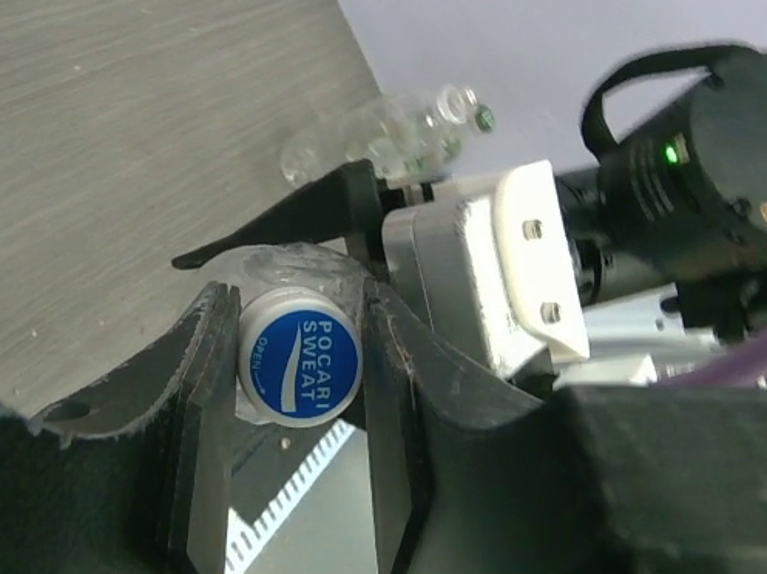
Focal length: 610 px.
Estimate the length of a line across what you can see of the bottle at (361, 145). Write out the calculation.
True size ≈ 21.1 cm
Opposite edges: (280, 158), (492, 125)
Apparent size = √((492 − 280)² + (158 − 125)²) = 215 px
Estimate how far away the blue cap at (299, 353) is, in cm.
11.8
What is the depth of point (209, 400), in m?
0.075
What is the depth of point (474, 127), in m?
0.590
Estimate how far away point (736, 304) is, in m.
0.223
